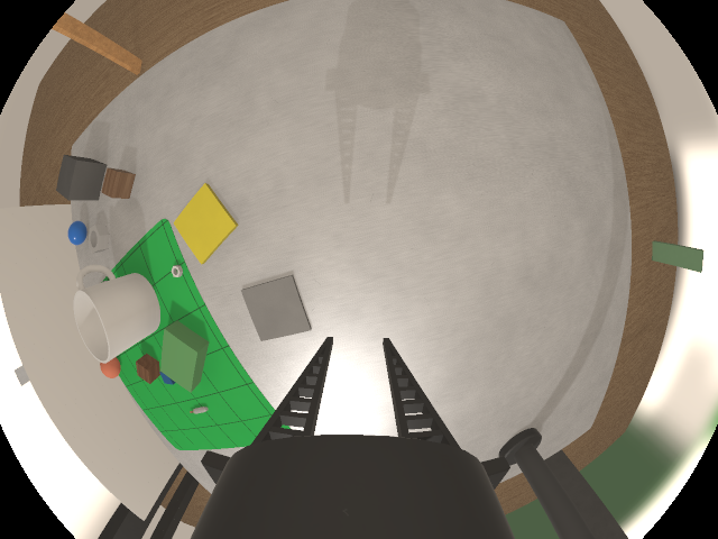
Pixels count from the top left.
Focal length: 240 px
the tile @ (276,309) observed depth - 24 cm
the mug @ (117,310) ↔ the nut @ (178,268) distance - 9 cm
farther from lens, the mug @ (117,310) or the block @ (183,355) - the block
